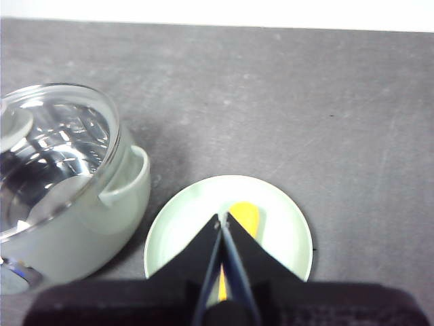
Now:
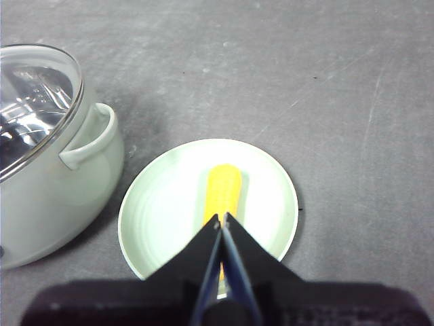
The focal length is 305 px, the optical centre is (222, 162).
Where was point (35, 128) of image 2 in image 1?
[70, 156]
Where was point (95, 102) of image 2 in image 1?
[130, 144]
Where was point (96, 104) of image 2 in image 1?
[131, 147]
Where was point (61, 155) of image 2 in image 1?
[100, 195]
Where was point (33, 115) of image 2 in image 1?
[68, 143]
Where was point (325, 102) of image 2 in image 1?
[340, 142]
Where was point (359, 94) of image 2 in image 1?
[374, 135]
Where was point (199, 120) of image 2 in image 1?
[220, 153]
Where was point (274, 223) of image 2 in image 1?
[289, 262]
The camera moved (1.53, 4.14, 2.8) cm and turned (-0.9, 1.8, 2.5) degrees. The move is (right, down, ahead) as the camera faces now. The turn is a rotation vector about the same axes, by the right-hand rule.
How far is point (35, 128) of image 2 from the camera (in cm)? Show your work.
In image 1: (70, 156)
Lens distortion: small
With the camera's turn undone = (70, 156) rotated by (0.9, -1.8, -2.5) degrees = (58, 158)
Disparity in y = 158 - 128 = 30 px
Pixels from centre = 158 - 162 = -4 px
Depth = (focal length × move down - pixels from centre × move ahead) / disparity = (305 × 4.14 - (-4) × 2.8) / 30 = (1262.7 - (-11.2)) / 30 = 1273.9 / 30 = 42.5 cm
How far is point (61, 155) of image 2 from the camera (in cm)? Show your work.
In image 1: (100, 195)
Lens distortion: small
With the camera's turn undone = (100, 195) rotated by (0.9, -1.8, -2.5) degrees = (90, 196)
Disparity in y = 196 - 155 = 41 px
Pixels from centre = 196 - 162 = 34 px
Depth = (focal length × move down - pixels from centre × move ahead) / disparity = (305 × 4.14 - 34 × 2.8) / 41 = (1262.7 - 95.2) / 41 = 1167.5 / 41 = 28.5 cm
